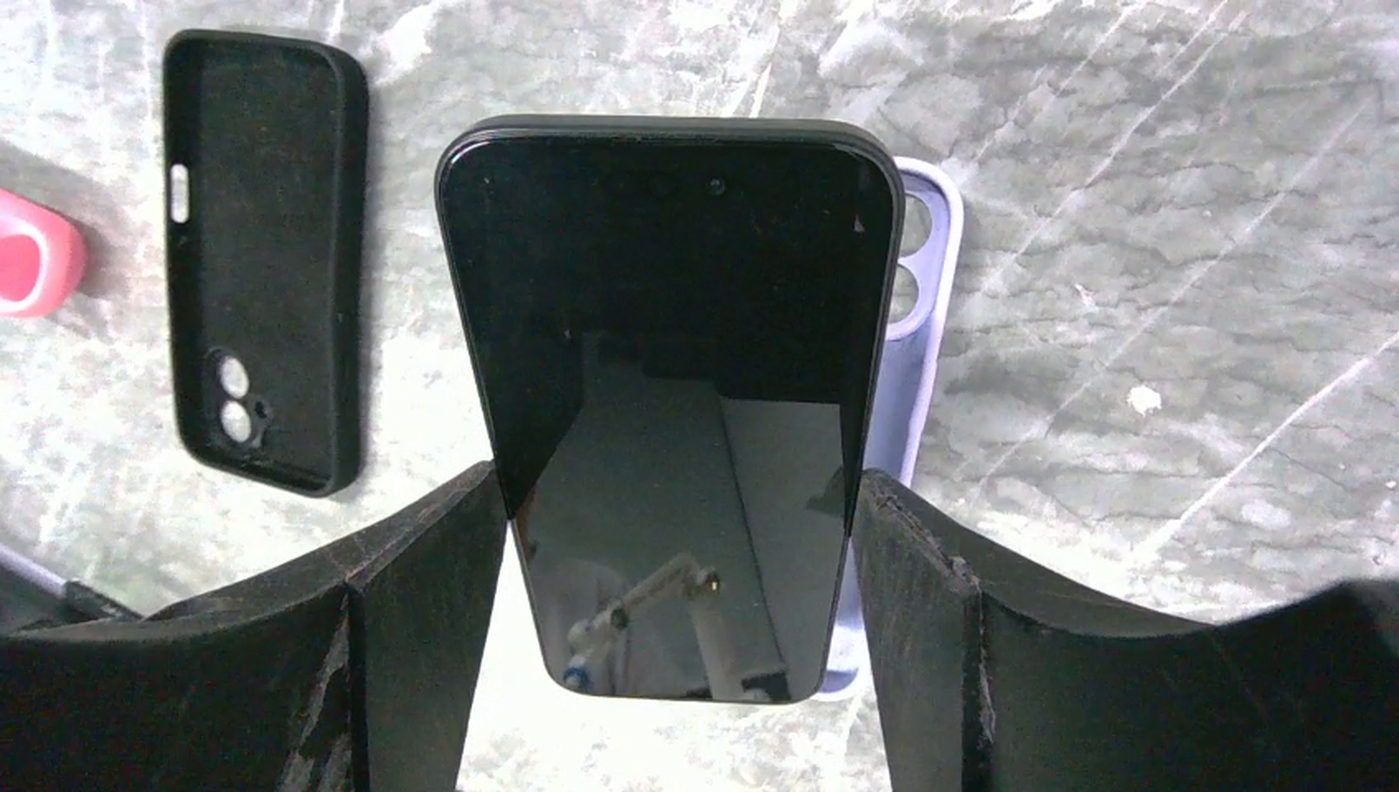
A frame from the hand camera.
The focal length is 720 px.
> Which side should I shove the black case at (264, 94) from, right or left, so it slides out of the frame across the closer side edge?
right
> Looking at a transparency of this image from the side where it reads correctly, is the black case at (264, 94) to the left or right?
left
